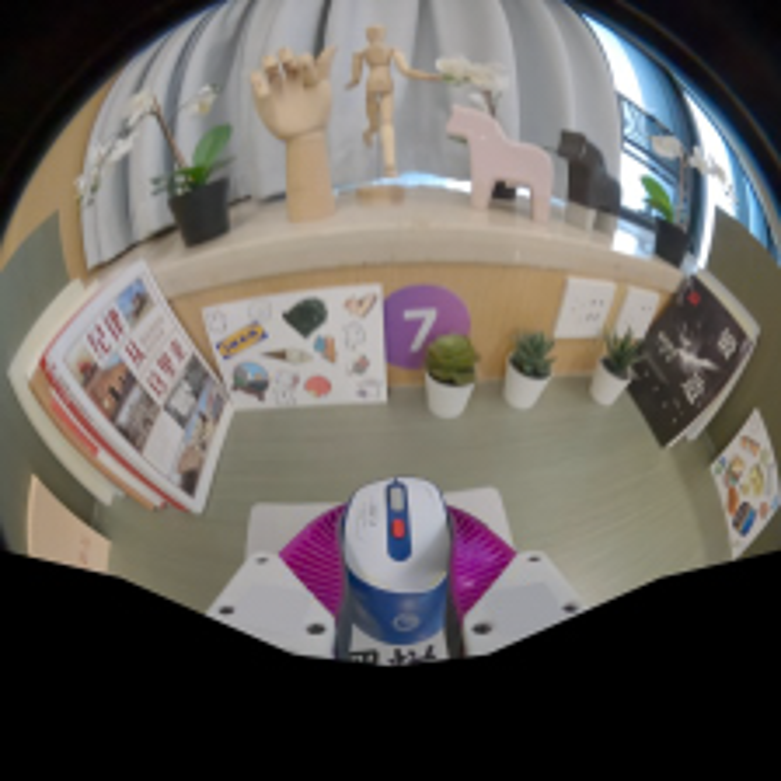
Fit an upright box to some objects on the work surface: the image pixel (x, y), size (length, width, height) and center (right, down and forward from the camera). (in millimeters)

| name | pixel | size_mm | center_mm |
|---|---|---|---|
| small potted succulent | [451, 360] | [56, 38, 93] | [66, -8, 342] |

